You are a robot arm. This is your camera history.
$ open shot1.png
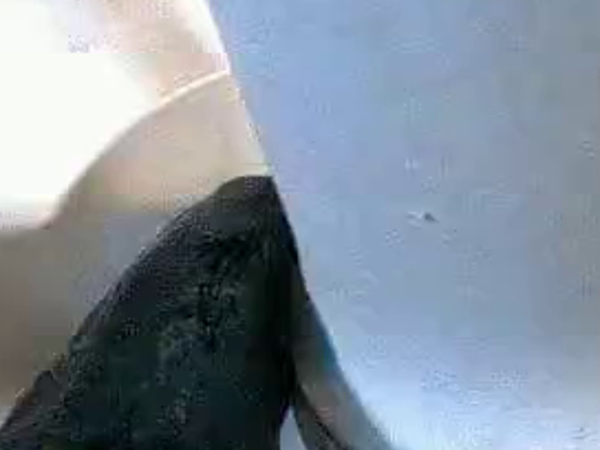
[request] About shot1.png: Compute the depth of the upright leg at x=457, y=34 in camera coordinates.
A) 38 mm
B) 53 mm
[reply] B)
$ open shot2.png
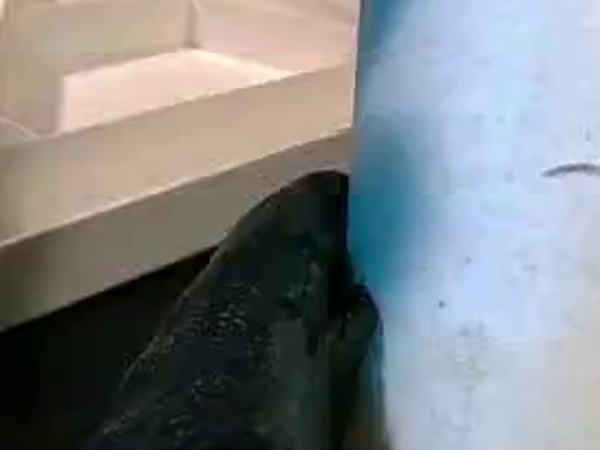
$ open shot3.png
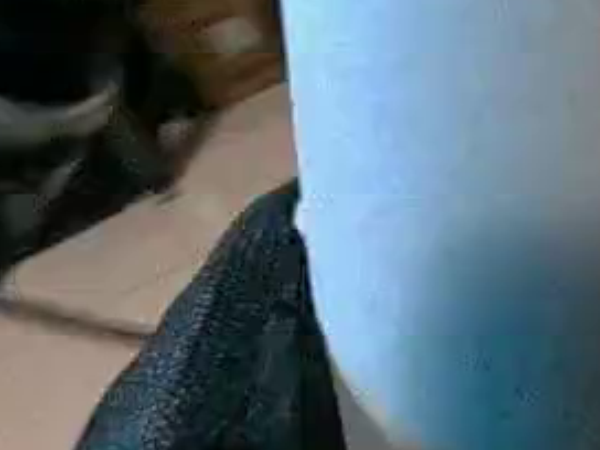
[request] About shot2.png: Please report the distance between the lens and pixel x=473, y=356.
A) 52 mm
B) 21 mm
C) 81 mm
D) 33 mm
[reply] C)
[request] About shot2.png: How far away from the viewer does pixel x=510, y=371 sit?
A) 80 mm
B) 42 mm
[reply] A)
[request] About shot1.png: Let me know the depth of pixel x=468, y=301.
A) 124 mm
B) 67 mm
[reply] B)
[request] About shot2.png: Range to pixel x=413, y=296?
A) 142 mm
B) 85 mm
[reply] B)
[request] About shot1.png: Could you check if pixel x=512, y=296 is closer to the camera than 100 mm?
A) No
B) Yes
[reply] B)
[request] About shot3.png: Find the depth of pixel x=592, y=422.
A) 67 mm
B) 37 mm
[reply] A)
